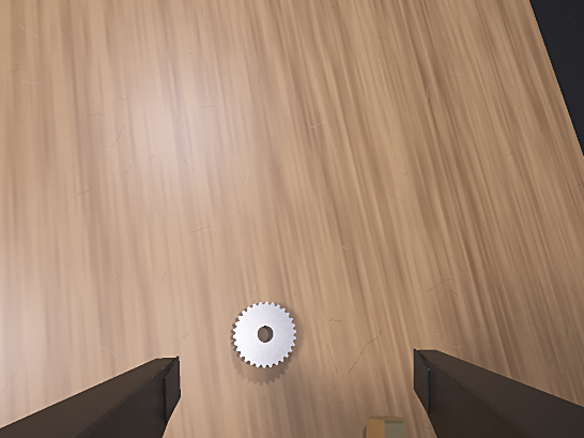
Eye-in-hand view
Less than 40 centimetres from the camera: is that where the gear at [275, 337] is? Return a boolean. True
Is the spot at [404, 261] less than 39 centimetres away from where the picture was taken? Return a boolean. True
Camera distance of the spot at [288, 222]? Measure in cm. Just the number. 25.5
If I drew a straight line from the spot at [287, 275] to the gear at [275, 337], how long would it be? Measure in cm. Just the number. 3.5
